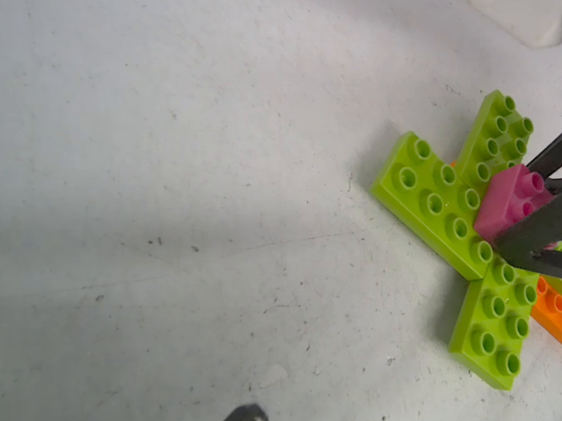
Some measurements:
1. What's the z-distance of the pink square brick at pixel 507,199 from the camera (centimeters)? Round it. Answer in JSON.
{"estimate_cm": 16}
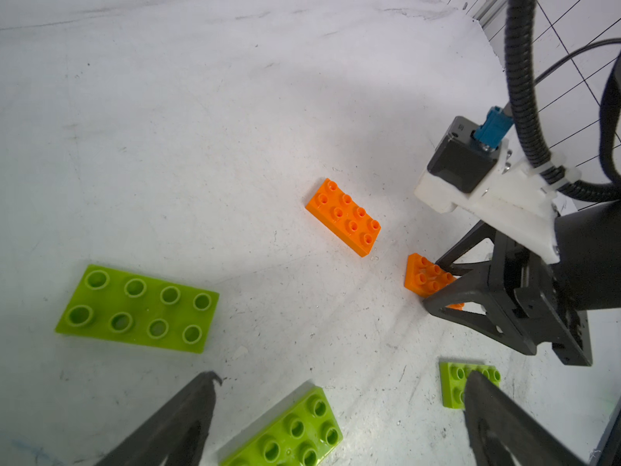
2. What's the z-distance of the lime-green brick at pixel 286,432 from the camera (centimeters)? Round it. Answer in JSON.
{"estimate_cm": 15}
